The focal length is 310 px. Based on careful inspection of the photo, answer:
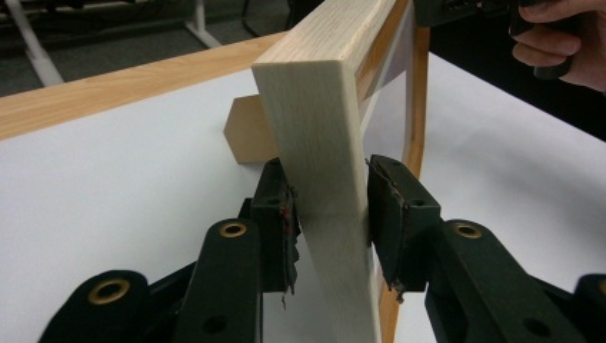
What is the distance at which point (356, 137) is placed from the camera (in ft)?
0.255

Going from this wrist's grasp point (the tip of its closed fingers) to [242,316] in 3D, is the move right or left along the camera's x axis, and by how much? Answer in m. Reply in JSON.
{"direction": "left", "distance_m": 0.019}

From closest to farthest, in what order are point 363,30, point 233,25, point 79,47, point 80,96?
point 363,30 < point 80,96 < point 79,47 < point 233,25

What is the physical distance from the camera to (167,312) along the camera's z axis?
0.207 feet

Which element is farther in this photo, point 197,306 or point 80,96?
point 80,96

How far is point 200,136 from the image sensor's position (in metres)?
0.310

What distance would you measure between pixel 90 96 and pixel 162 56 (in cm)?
134.9

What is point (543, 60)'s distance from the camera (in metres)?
0.252

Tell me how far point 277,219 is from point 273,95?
0.100ft

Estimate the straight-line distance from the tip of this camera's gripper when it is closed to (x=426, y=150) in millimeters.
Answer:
274

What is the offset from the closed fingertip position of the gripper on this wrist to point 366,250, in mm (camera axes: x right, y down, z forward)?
(10, 17, -18)

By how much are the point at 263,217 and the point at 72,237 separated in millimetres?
215

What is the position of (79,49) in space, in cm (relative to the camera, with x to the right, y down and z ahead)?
(-106.1, -58.2, 145.8)

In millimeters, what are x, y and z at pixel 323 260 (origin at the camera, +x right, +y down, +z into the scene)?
(7, 29, 101)

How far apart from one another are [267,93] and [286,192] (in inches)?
1.04

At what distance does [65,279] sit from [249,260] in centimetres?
20.8

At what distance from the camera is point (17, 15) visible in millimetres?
1180

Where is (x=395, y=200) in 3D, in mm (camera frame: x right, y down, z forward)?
(24, 7, 79)

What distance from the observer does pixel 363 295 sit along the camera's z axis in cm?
10.6

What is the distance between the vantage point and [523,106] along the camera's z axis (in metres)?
0.463

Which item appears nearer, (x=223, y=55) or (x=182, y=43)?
(x=223, y=55)

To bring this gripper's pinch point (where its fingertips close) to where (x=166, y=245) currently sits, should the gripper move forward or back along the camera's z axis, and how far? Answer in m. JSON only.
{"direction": "forward", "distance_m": 0.114}

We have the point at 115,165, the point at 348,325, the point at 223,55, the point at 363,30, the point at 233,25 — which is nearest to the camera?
the point at 363,30

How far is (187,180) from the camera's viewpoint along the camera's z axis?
0.885 feet

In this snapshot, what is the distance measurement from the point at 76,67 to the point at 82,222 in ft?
4.894

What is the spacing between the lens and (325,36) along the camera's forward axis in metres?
0.082

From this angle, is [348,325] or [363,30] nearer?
[363,30]
